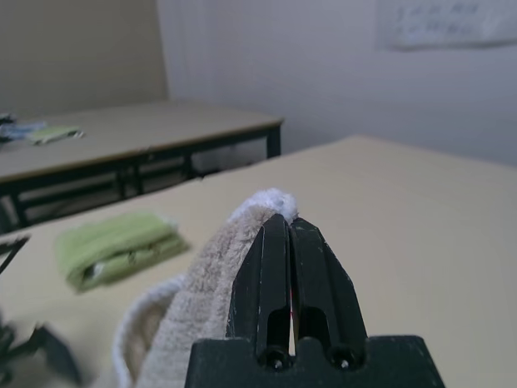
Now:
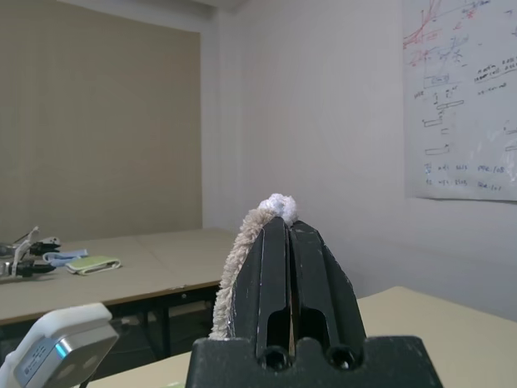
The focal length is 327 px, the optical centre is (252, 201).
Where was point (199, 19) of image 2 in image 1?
out of view
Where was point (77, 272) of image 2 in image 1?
[37, 143]
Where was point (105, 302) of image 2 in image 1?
[69, 164]
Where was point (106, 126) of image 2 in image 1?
out of view
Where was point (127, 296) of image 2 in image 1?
[91, 158]
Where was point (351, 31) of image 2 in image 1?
out of view
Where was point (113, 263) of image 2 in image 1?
[75, 132]
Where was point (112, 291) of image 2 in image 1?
[76, 155]
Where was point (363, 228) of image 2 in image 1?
[331, 88]
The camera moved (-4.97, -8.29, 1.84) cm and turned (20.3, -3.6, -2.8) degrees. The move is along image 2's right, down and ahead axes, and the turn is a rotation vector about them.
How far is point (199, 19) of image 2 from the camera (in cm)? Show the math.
Same point in image 1: out of view, so can't triangulate
Depth by eye ≈ 237.2 cm
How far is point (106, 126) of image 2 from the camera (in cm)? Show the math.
Same point in image 1: out of view, so can't triangulate
Depth by eye ≈ 203.4 cm
